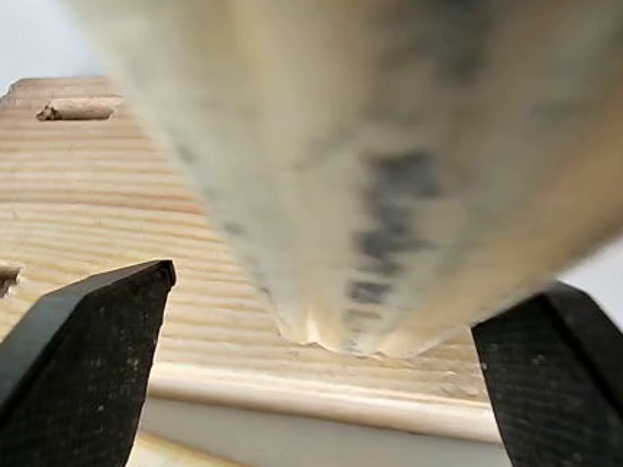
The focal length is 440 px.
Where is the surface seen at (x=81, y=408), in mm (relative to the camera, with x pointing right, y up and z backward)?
(-33, -25, -63)

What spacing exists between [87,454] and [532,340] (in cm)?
7.0

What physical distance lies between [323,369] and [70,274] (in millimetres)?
79

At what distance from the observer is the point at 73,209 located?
159 mm

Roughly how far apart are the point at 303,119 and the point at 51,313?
4.9 cm

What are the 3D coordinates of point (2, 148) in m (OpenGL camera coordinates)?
(-0.129, 0.035, -0.180)

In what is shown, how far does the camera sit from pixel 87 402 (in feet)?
0.210

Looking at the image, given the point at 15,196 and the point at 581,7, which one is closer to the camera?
the point at 581,7

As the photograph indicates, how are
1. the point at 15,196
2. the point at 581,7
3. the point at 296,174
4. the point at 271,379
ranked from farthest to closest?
the point at 15,196, the point at 271,379, the point at 296,174, the point at 581,7

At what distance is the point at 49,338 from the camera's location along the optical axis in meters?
0.060

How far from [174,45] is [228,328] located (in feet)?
0.297

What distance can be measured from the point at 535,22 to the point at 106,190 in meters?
0.158

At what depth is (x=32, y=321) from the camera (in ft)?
0.212

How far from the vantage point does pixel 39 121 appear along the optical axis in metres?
0.189

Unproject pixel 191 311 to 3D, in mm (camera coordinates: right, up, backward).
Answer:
(-36, -23, -130)

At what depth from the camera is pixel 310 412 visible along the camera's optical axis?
128mm

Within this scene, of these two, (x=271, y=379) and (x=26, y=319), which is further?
(x=271, y=379)

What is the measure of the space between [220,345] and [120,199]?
72mm

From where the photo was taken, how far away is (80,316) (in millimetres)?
65

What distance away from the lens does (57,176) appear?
0.559 ft

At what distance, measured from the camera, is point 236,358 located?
0.393 ft

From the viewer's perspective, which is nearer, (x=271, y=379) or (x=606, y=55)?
(x=606, y=55)

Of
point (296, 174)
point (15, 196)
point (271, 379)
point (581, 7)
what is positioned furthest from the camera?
point (15, 196)
